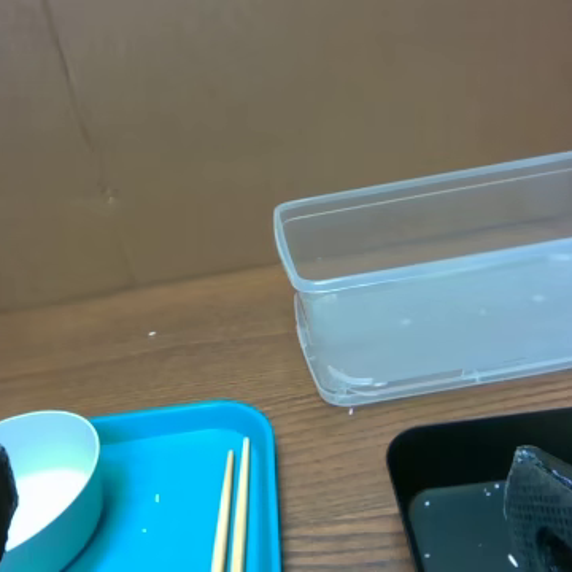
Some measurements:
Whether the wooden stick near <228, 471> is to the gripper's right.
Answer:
no
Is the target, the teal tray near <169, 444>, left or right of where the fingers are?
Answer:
In the photo, the teal tray near <169, 444> is found to the left of the gripper.
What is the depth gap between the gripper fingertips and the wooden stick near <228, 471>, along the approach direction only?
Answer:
The along-axis distance from the fingertips to the wooden stick near <228, 471> works out to 181 millimetres.
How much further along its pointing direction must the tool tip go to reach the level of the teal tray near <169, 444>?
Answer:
Along the gripper's pointing direction, the teal tray near <169, 444> lies ahead of the fingertips by 219 millimetres.
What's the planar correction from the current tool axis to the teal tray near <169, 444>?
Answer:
The in-plane displacement from the gripper axis to the teal tray near <169, 444> amounts to 65 millimetres left and 189 millimetres down.
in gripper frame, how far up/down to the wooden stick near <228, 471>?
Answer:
In the gripper frame, the vertical correction needed to align with the wooden stick near <228, 471> is 177 millimetres down.
